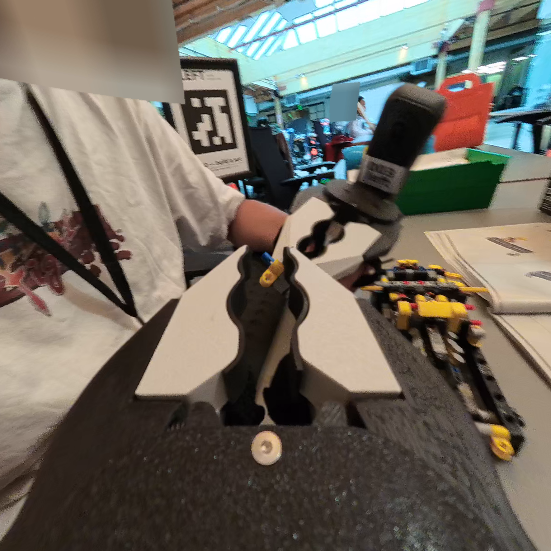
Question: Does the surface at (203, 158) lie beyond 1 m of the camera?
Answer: no

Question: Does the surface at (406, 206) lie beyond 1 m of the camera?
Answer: no

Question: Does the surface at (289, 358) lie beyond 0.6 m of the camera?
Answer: no

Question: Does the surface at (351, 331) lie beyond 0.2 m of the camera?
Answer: no

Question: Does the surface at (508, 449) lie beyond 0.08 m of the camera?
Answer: yes

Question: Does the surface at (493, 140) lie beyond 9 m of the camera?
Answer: no

